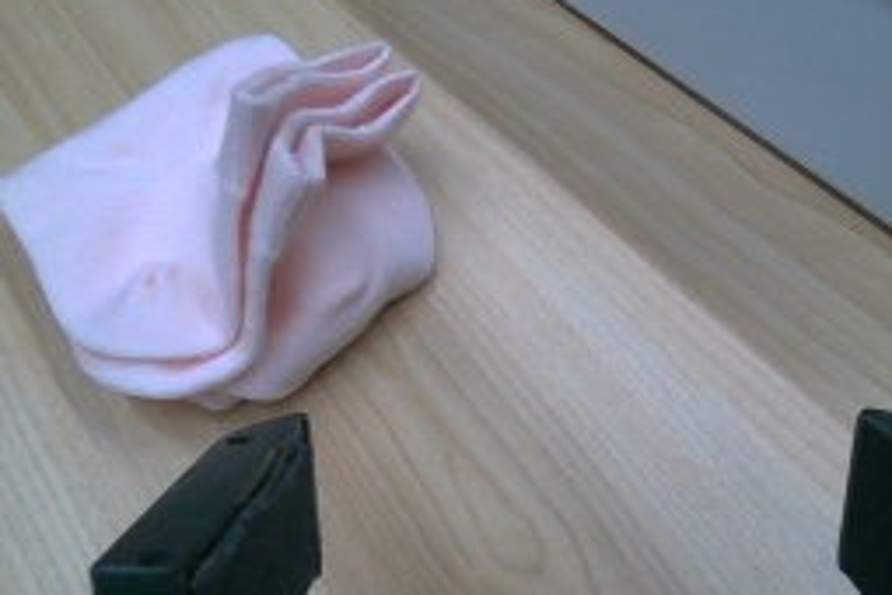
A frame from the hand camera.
To grasp the pink cloth at (222, 218), the gripper must open about 7.8 cm.
